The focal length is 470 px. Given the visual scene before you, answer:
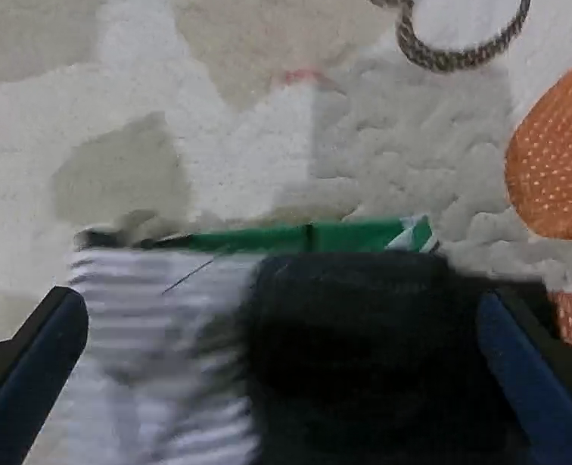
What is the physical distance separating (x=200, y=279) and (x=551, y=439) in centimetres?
10.2

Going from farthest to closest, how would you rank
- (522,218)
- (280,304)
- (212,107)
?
(212,107), (522,218), (280,304)

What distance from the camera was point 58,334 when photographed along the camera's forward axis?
0.325 ft

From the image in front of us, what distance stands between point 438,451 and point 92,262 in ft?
0.42

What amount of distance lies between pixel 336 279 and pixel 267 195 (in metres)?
0.08

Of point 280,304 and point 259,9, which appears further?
point 259,9

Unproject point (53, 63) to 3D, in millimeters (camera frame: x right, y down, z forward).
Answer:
(-132, -91, 226)

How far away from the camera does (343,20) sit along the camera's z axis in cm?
22.5

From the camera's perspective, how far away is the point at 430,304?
0.13 m

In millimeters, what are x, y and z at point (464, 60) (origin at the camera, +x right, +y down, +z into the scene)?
(93, -85, 214)

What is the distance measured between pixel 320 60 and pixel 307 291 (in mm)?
138

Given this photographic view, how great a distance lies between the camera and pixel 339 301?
12.7 centimetres

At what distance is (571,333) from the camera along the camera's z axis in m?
0.17

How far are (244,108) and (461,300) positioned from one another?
0.14 m

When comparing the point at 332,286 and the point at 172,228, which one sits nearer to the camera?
the point at 332,286

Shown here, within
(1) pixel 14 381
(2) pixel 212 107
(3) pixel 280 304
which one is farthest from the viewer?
(2) pixel 212 107

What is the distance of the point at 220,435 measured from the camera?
0.13 m

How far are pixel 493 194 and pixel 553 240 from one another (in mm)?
36

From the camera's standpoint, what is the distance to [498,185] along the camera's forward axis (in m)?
0.20

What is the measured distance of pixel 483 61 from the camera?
21.2 centimetres

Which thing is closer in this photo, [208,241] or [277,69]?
[208,241]

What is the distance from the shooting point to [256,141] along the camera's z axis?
0.21 m

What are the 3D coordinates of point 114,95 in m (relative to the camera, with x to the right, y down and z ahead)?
(-0.088, -0.068, 0.220)
